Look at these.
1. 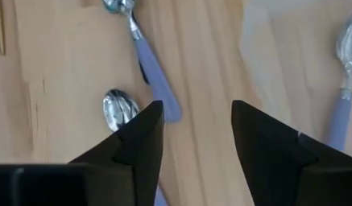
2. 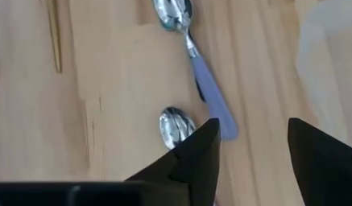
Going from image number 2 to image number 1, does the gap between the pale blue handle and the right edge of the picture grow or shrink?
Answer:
Grow
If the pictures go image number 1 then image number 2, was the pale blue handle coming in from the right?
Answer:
No
